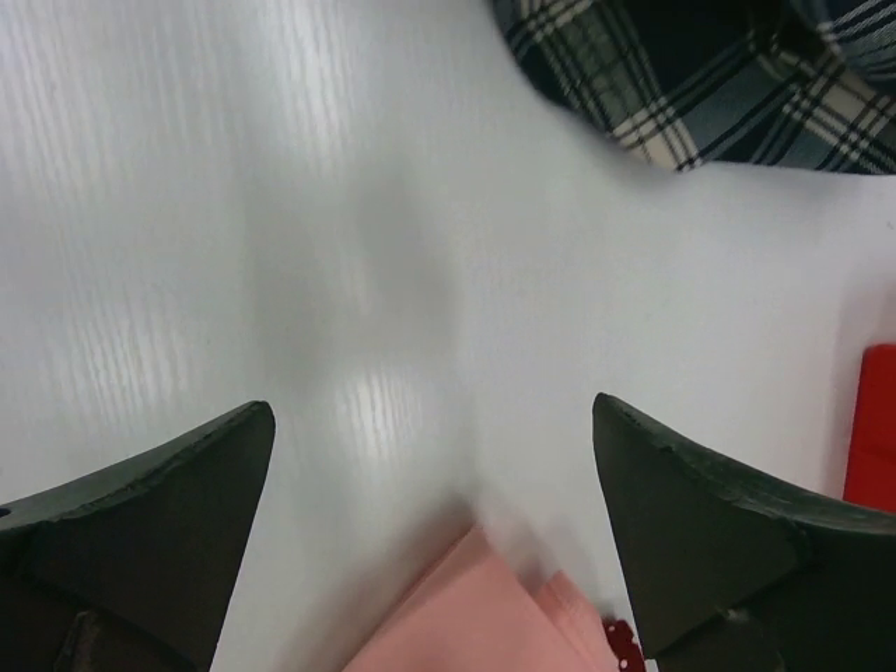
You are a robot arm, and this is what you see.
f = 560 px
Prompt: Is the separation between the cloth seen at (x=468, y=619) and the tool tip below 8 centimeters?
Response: no

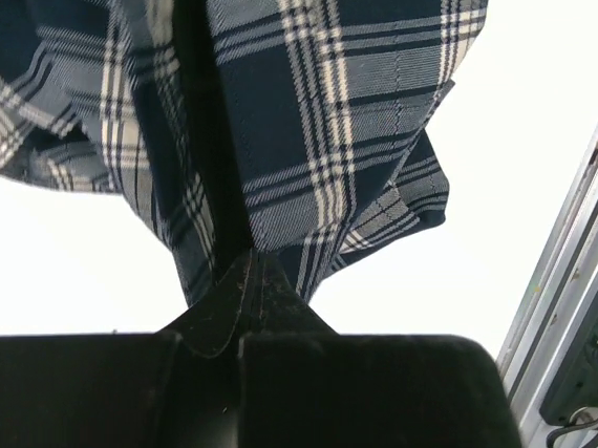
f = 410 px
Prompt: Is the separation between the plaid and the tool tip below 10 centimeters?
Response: yes

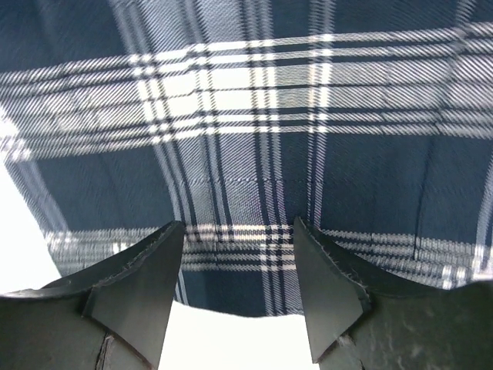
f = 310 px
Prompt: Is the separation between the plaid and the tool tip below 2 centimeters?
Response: no

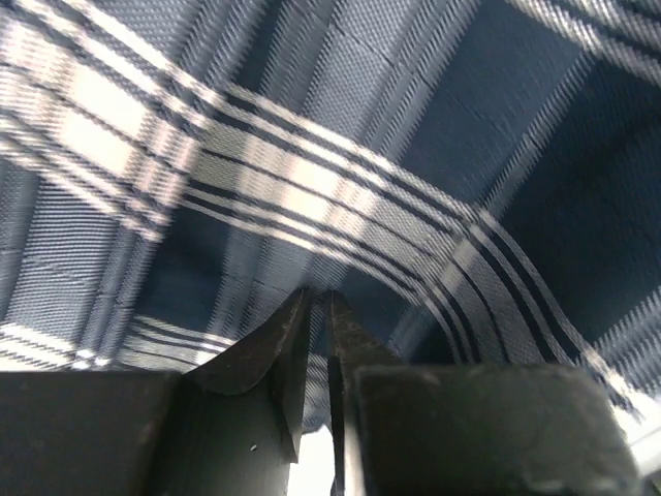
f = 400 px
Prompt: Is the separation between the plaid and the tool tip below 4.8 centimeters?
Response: no

